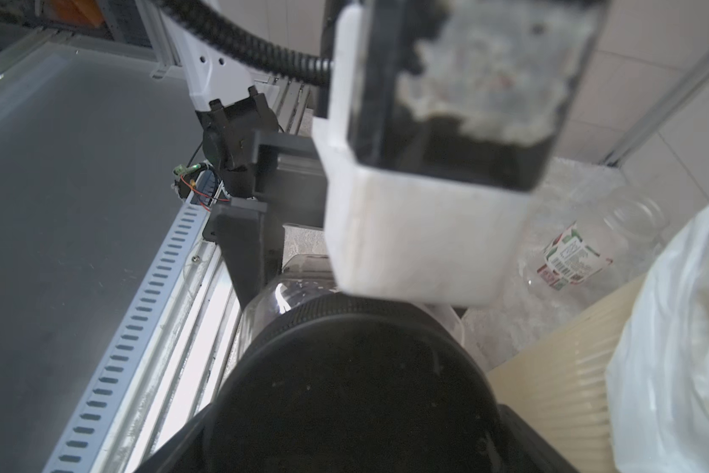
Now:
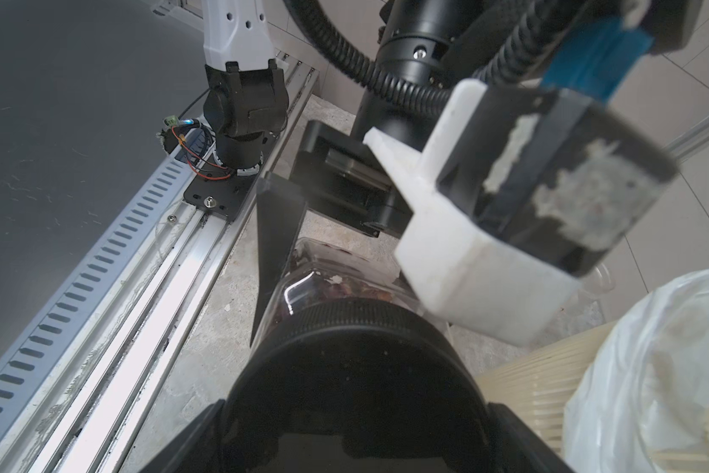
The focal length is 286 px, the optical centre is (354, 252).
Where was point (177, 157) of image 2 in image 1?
[192, 202]
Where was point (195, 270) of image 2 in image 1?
[223, 302]
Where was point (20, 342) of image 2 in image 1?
[86, 396]
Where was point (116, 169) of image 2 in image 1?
[142, 225]
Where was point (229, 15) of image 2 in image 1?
[202, 59]
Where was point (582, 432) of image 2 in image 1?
[630, 397]
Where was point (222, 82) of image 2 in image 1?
[211, 122]
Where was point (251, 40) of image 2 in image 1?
[227, 75]
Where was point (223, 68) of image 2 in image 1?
[207, 108]
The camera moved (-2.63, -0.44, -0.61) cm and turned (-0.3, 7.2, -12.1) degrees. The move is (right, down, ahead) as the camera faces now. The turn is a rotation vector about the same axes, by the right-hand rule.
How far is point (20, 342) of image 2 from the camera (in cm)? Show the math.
Match in image 1: (86, 396)
Lens distortion: small, but non-square pixels can throw off triangulation
Depth by eye ≈ 26.5 cm
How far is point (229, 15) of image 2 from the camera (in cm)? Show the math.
Match in image 1: (202, 59)
Lens distortion: small, but non-square pixels can throw off triangulation
Depth by eye ≈ 28.3 cm
